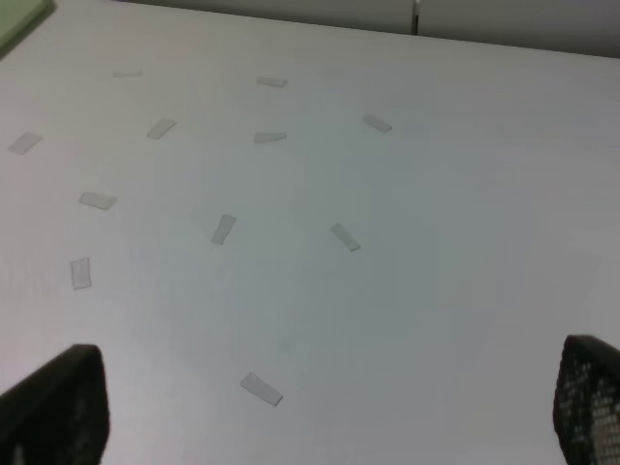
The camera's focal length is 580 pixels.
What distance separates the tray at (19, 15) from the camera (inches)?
roughly 28.9 inches

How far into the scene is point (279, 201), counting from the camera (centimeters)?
roughly 52.3 centimeters

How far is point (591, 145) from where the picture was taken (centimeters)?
roughly 54.5 centimeters

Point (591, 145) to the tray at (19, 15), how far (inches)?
roughly 26.7 inches

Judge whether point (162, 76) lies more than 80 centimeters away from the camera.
nope

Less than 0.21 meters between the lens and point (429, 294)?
nope

